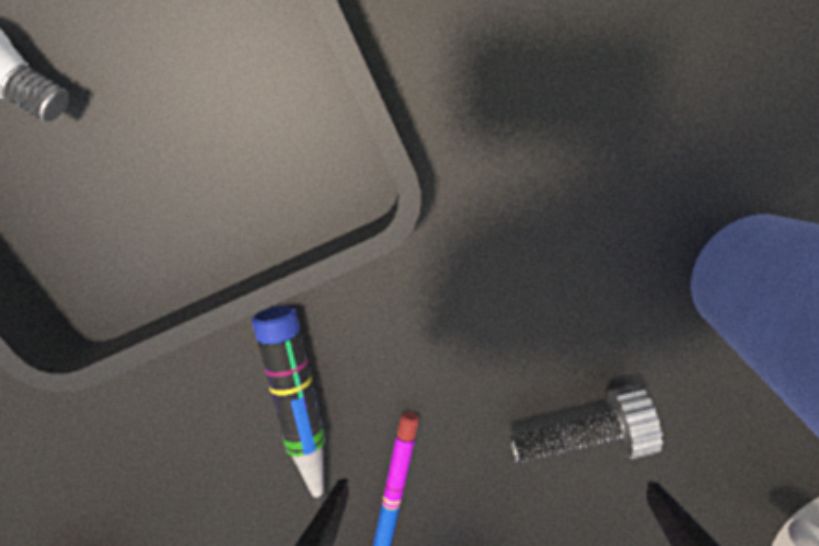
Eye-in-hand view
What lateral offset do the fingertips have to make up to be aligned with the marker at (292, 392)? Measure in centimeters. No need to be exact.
left 7

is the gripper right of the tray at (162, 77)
yes

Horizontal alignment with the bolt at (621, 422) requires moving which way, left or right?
right

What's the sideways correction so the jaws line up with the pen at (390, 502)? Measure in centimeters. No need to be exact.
left 4

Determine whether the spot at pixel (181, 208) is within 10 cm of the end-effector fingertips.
no

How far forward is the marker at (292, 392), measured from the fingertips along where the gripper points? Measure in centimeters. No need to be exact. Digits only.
8

